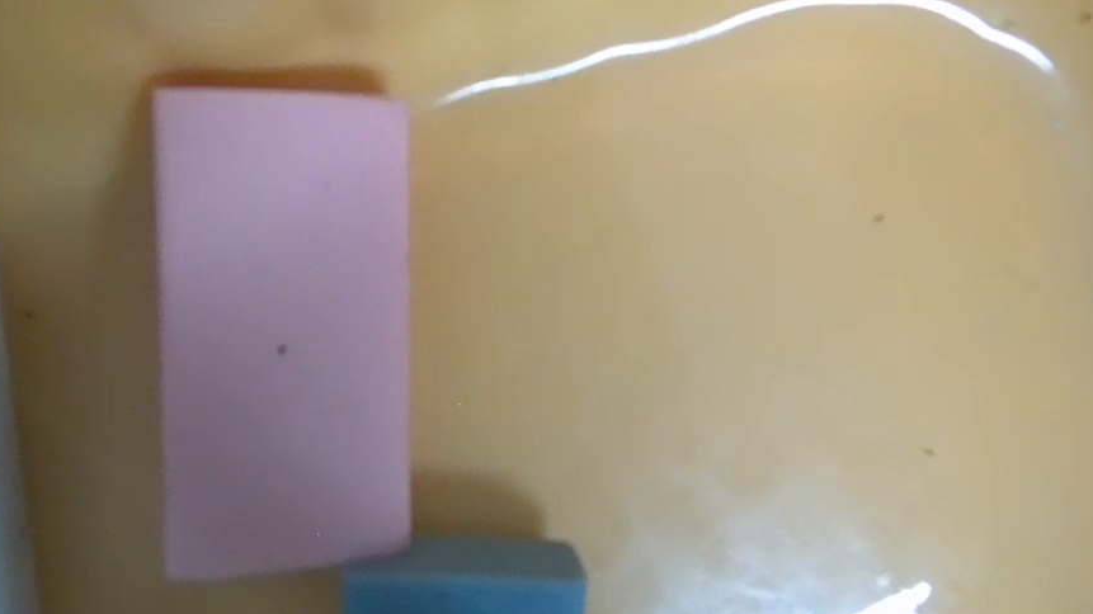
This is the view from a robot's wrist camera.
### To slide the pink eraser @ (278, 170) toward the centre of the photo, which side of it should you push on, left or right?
left

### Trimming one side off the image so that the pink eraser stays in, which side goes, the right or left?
right

